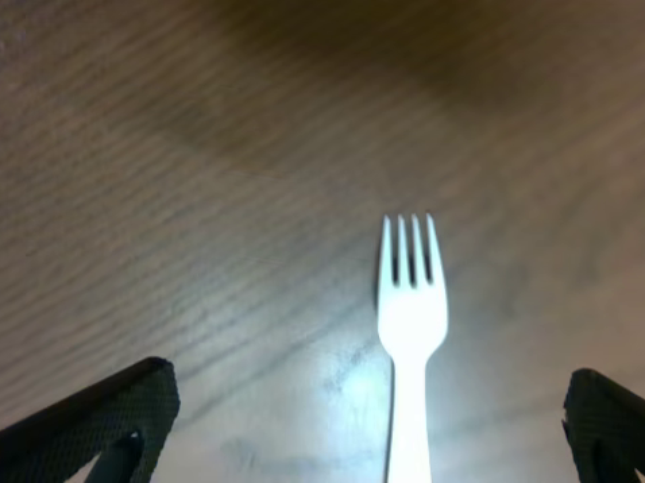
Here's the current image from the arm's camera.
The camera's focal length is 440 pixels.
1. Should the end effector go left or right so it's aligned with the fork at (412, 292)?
Right.
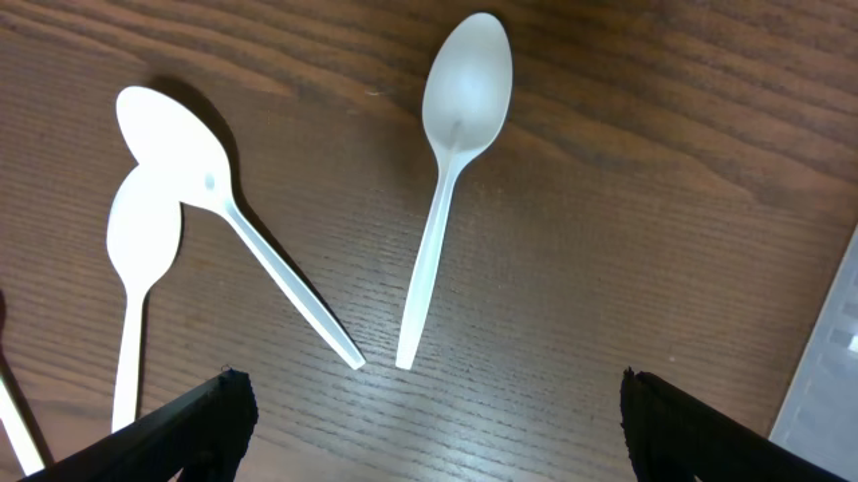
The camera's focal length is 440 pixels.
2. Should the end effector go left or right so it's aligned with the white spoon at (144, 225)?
Left.
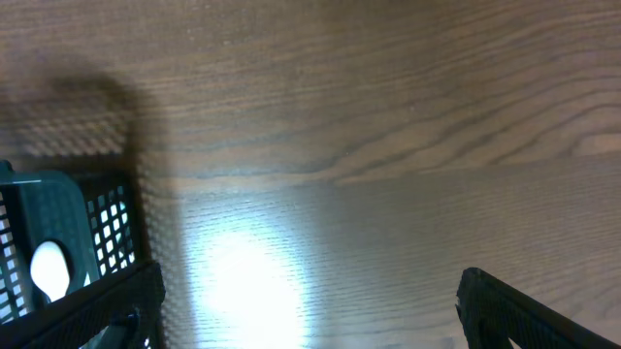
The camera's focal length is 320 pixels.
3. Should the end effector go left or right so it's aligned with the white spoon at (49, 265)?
Left.
